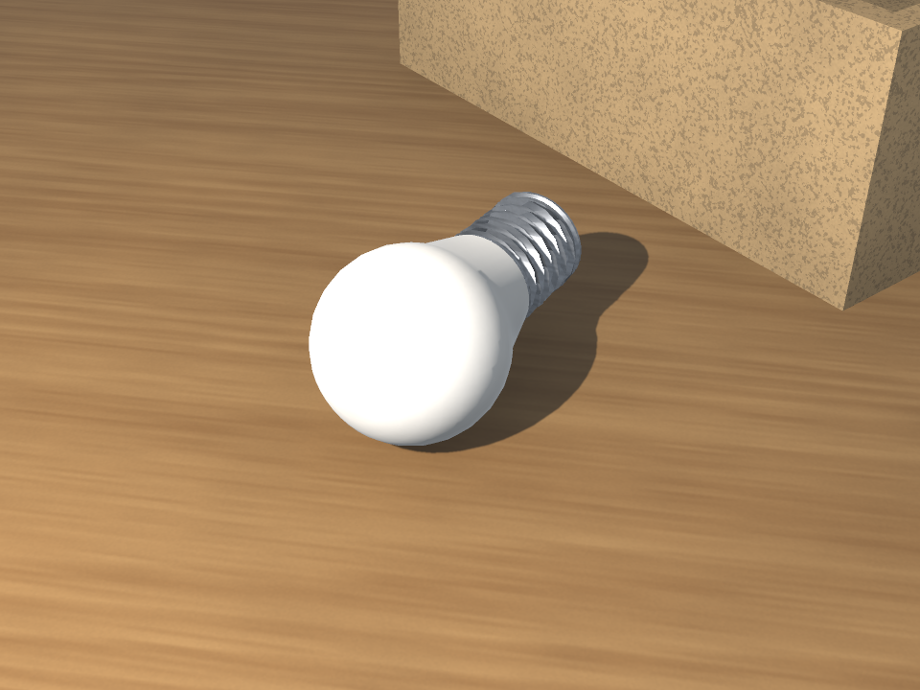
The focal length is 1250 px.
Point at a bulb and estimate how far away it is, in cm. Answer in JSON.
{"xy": [437, 321], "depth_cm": 25.1}
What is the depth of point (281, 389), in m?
0.295
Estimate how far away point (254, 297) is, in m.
0.327
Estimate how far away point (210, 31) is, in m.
0.476
